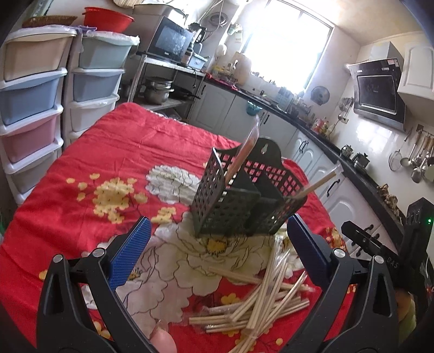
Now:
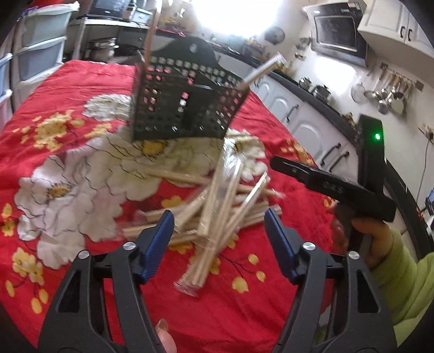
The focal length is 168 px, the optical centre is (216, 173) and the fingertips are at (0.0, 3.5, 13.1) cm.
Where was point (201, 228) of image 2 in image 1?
[250, 322]
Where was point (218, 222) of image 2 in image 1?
[263, 316]
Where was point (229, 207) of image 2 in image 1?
[272, 303]
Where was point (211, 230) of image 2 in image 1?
[257, 323]
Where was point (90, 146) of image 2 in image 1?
[158, 237]
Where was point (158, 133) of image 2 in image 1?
[221, 230]
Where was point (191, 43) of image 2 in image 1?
[264, 144]
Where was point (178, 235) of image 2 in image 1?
[231, 325]
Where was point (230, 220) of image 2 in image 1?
[271, 313]
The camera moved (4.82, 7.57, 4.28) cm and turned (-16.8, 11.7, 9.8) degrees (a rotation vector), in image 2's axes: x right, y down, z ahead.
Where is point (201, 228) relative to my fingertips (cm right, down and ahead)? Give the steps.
Match in image 1: (250, 322)
Lens distortion: too large to triangulate
Depth: about 15.4 cm
Right of the camera: about -1.5 cm
Down from the camera: about 5.2 cm
From the fingertips = (right, down, depth) - fingertips = (-1.5, 5.2, 15.4) - (0.0, 3.5, 13.1) = (-1.5, 1.7, 2.3) cm
Would closing now pinch that exact spot? no
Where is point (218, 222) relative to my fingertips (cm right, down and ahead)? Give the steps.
Match in image 1: (263, 316)
Lens distortion: too large to triangulate
Depth: about 17.3 cm
Right of the camera: about 0.2 cm
Down from the camera: about 5.2 cm
From the fingertips = (right, down, depth) - fingertips = (0.2, 5.2, 17.3) - (0.0, 3.5, 13.1) = (0.2, 1.7, 4.2) cm
Would closing now pinch that exact spot? no
